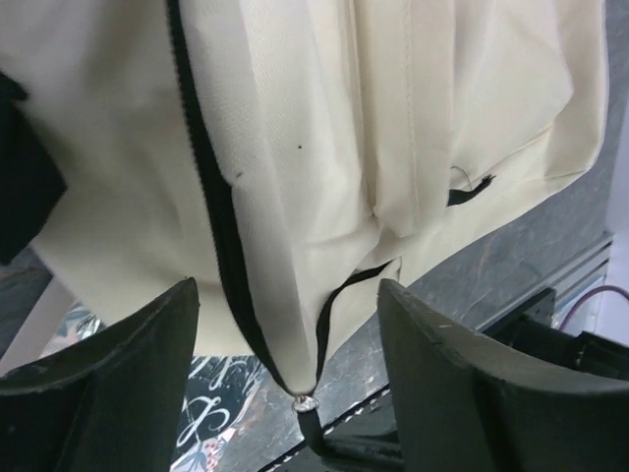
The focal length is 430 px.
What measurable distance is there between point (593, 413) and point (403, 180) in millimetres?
196

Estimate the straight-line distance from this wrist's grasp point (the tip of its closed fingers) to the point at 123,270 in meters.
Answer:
0.065

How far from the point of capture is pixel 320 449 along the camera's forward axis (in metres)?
0.198

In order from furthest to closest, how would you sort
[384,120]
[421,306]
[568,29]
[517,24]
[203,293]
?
[568,29] > [517,24] > [384,120] > [203,293] > [421,306]

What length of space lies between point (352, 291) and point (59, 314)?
154 millimetres

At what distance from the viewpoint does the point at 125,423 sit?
0.080m

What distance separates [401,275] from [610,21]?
1.396 feet

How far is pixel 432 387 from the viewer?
9.3 cm

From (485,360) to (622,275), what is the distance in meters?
0.758

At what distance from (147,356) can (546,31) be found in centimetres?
28.8

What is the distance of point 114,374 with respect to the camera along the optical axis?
7.6 centimetres

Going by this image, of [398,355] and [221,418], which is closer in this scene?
[398,355]

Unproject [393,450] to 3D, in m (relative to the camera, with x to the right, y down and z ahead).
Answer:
(0.034, 0.094, 0.186)

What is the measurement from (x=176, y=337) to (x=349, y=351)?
0.232m

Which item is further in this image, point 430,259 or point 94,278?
point 430,259

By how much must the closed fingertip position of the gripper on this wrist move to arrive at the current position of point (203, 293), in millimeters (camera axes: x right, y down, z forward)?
(-37, 5, 27)

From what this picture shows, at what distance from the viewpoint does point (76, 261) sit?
14.8cm

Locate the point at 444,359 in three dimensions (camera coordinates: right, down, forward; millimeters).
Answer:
(26, 24, 85)

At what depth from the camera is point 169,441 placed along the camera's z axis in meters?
0.110

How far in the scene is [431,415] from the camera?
0.305ft

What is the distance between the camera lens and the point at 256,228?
10.9 centimetres

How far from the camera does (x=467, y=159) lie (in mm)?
269

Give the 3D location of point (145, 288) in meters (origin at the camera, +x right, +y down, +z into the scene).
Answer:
(-0.067, 0.021, 0.166)

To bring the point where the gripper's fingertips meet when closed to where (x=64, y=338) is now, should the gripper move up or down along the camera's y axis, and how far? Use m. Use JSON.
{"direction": "down", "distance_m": 0.025}

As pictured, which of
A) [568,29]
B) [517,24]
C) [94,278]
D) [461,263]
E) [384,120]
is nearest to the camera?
[94,278]

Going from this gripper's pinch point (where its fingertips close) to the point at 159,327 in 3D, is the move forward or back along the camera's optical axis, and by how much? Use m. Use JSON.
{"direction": "back", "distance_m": 0.048}

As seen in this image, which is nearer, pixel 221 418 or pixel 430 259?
pixel 221 418
